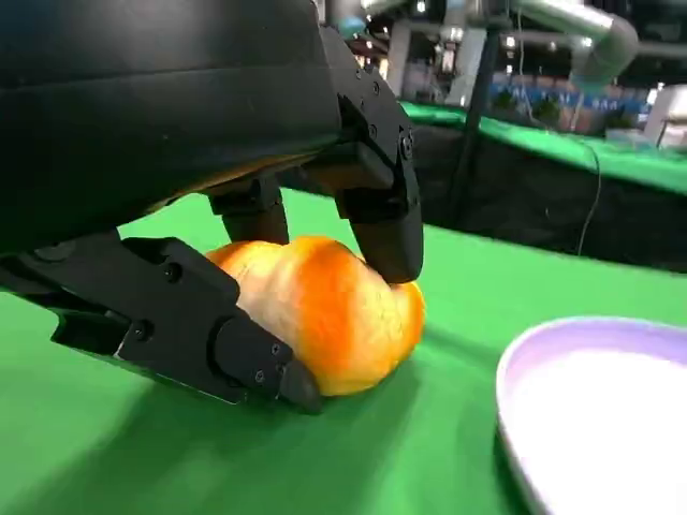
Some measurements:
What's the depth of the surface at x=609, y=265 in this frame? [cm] 40.6 centimeters
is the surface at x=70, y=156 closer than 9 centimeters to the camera Yes
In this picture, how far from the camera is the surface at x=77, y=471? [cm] 12.5 centimeters
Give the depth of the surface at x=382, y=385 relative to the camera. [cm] 18.4 centimeters
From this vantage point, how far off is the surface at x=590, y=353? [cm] 20.5 centimeters
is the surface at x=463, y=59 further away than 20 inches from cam Yes
